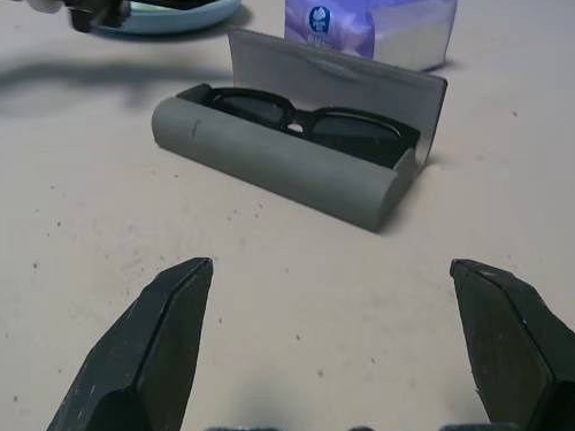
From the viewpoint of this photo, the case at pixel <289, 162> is 239 mm away.
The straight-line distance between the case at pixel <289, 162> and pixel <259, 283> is 73 mm.
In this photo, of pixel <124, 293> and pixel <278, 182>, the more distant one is pixel <278, 182>.
